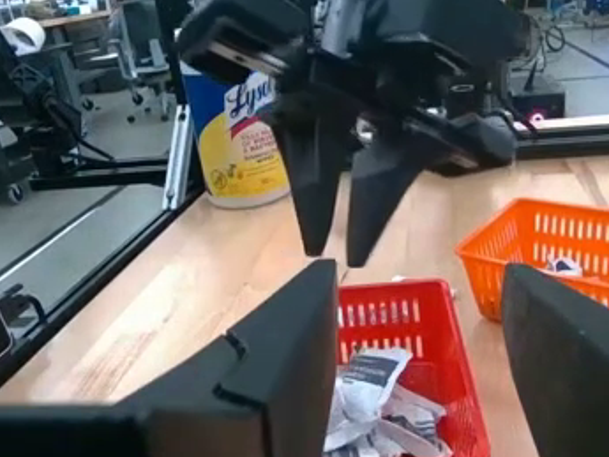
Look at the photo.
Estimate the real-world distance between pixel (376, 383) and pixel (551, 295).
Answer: 264 millimeters
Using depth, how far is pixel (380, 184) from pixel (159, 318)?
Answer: 298 millimeters
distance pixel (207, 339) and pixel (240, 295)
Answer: 69 millimeters
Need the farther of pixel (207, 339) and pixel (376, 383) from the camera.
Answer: pixel (207, 339)
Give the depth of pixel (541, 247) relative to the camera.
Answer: 473 millimeters
